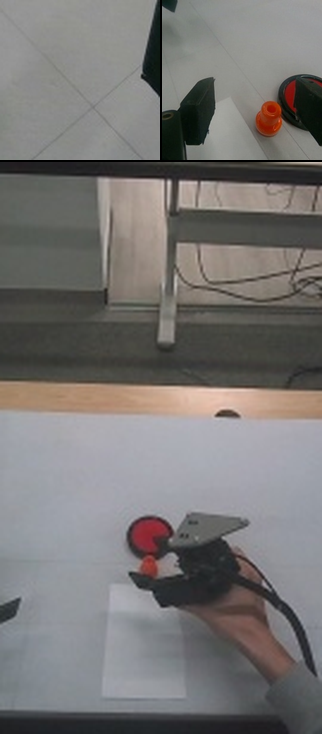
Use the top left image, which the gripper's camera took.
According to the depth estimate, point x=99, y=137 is 15 centimeters from the camera.
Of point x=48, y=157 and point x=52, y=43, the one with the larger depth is point x=52, y=43.
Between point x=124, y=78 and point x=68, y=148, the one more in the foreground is point x=68, y=148.
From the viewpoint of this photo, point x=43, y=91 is 15 centimeters away.
